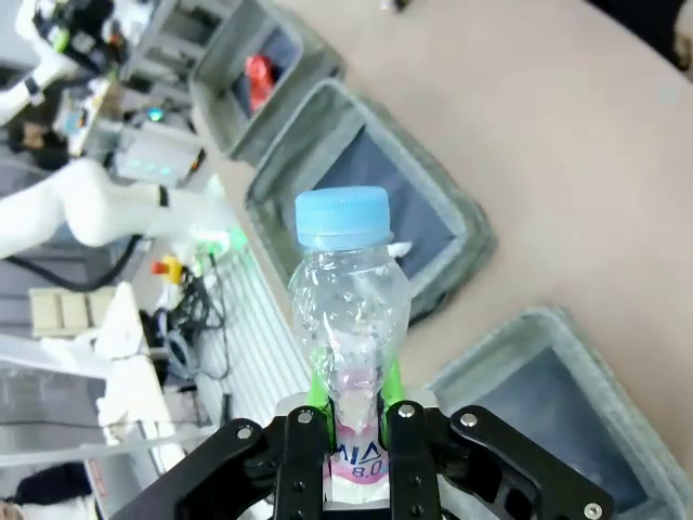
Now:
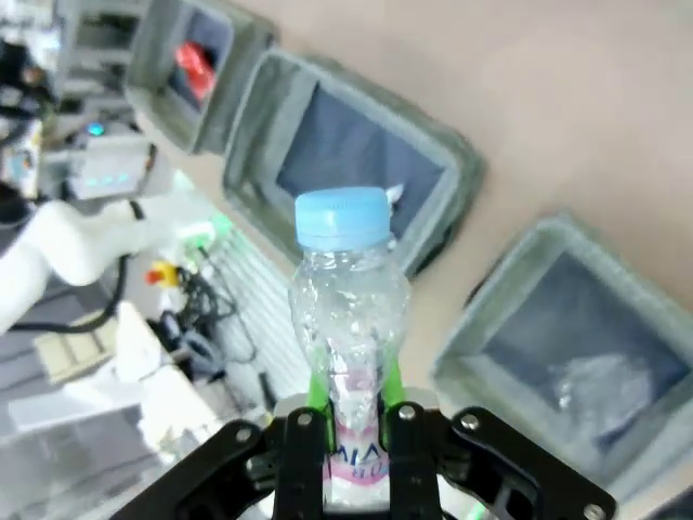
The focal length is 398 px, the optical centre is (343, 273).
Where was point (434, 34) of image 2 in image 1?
[483, 107]
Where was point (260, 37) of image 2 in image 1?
[326, 67]
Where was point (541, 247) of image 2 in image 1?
[526, 335]
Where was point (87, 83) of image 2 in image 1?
[161, 68]
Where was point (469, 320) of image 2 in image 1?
[435, 388]
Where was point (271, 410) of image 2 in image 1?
hidden
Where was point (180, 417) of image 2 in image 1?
[137, 406]
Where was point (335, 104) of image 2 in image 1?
[373, 150]
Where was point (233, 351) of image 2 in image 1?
[208, 364]
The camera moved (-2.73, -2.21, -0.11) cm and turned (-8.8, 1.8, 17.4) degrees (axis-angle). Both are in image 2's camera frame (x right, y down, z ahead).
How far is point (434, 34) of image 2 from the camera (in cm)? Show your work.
Same point in image 1: (483, 107)
Lens distortion: too large to triangulate
Depth: about 38.2 cm
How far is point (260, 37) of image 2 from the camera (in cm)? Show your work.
Same point in image 1: (326, 67)
Lens distortion: too large to triangulate
Depth: about 47.5 cm
